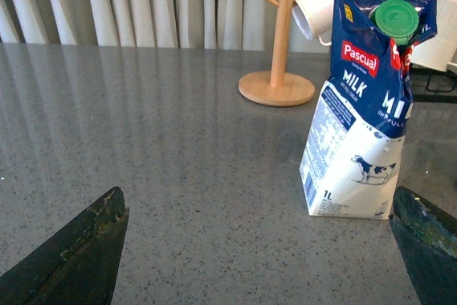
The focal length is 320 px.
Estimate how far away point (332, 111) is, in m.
0.28
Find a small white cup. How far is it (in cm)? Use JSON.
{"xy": [313, 10], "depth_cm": 45.2}
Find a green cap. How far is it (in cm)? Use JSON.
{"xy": [395, 16], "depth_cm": 21.9}
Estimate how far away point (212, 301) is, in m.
0.22
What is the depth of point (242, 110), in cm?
48.3
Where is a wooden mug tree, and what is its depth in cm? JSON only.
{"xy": [275, 87], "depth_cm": 53.1}
